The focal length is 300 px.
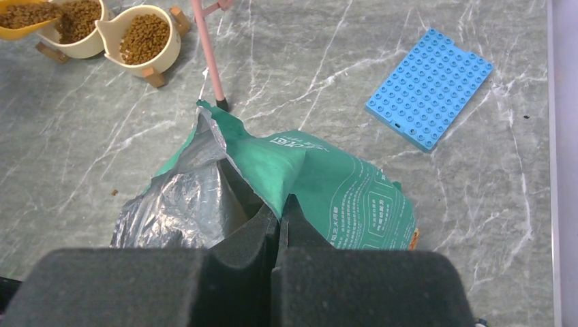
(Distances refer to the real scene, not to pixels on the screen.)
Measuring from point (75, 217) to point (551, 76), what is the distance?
2.814 ft

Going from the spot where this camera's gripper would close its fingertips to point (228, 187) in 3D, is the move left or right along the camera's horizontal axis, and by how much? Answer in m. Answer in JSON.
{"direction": "left", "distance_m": 0.026}

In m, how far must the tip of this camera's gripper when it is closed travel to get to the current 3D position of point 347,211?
0.056

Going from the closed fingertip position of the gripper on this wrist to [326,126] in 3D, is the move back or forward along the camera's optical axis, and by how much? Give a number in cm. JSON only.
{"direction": "forward", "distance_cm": 36.3}

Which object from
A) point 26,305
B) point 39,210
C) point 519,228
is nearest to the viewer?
point 26,305

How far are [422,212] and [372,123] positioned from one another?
6.55 inches

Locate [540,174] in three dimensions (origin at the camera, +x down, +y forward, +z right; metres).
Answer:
(0.020, 0.466, 0.392)

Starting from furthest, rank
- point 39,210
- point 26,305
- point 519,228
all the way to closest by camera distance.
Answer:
1. point 39,210
2. point 519,228
3. point 26,305

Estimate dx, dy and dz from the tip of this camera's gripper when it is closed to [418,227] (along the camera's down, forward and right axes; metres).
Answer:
(0.083, 0.311, 0.200)

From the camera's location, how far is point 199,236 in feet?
0.466

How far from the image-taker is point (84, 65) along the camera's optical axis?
58.0cm

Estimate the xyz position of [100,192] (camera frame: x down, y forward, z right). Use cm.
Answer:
(5.3, 51.4, -34.0)

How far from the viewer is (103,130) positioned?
0.543 metres

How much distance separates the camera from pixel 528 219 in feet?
1.480

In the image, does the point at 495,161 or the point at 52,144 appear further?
the point at 52,144

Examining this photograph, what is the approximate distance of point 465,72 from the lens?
1.627 feet

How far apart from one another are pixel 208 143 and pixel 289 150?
0.043 meters

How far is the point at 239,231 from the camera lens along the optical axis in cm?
9.4

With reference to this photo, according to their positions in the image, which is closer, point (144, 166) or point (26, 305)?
point (26, 305)

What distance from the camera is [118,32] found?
1.792 ft

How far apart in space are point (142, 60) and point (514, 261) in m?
0.700

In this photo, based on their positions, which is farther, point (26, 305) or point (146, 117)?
point (146, 117)

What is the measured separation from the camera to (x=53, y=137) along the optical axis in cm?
54.7

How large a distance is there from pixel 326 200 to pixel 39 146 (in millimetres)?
620

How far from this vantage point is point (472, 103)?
50.2 cm

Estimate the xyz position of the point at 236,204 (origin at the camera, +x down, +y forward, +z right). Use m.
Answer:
(0.020, 0.141, -0.028)

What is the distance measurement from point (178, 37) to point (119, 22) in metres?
0.113
